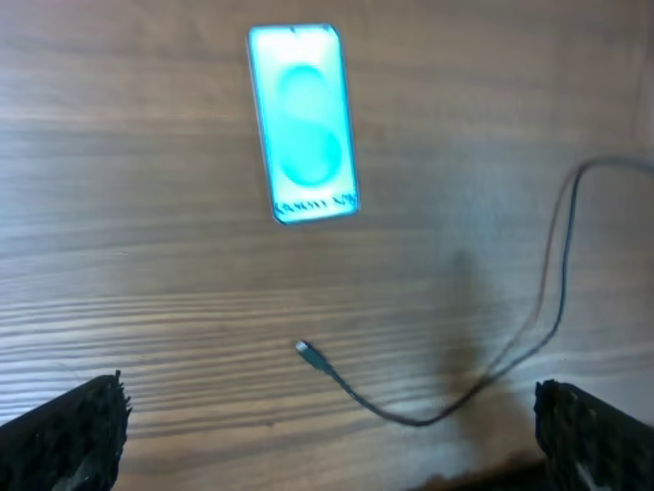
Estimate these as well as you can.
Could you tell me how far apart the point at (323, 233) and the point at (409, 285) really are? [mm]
96 mm
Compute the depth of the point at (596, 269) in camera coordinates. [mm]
467 mm
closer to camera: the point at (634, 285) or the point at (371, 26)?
the point at (371, 26)
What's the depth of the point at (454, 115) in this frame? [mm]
392 mm
